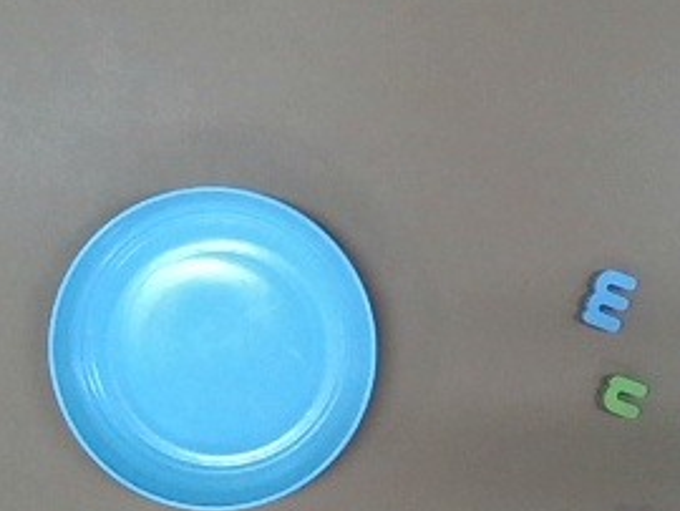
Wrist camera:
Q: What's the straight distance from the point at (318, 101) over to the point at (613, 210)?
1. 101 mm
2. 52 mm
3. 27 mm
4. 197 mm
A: 4. 197 mm
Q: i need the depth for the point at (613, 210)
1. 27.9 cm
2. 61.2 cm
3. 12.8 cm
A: 2. 61.2 cm
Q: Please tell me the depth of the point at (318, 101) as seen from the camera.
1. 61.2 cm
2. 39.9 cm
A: 1. 61.2 cm
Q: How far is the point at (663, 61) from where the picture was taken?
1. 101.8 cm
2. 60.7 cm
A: 2. 60.7 cm
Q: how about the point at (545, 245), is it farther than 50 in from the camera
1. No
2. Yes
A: 1. No
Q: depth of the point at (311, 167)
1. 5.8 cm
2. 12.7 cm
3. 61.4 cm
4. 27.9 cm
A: 3. 61.4 cm
